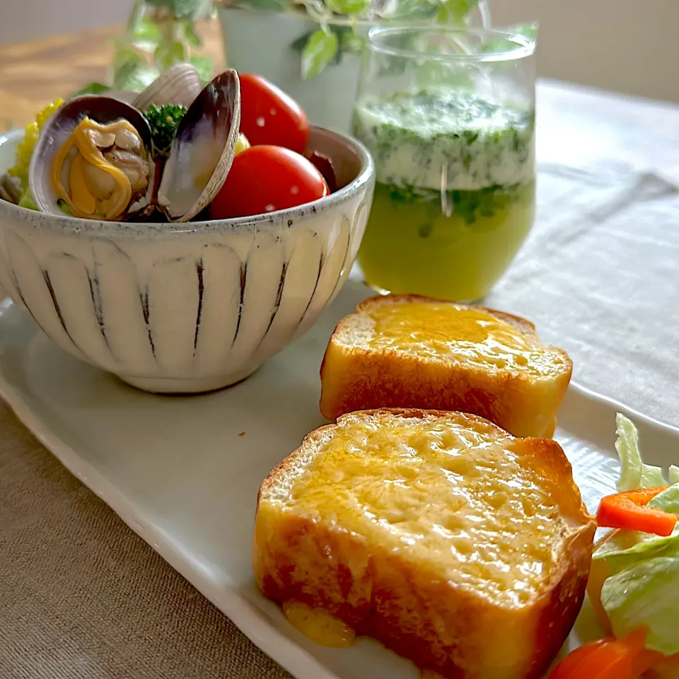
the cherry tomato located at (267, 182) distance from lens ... 32.2 centimeters
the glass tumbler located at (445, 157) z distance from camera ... 37.1 centimeters
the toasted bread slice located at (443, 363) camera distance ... 31.7 centimeters
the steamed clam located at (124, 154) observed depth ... 31.8 centimeters
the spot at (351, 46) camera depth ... 43.6 centimeters
